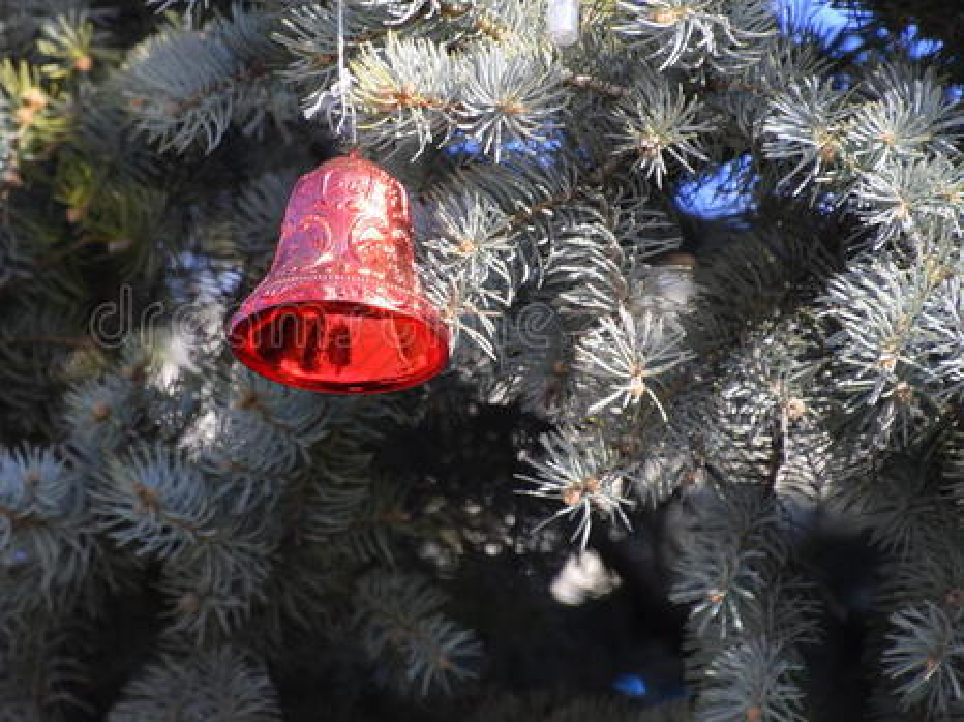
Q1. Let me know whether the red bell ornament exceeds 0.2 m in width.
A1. no

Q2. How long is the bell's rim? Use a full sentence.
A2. Physically, the bell's rim is about 0.080 m in length.

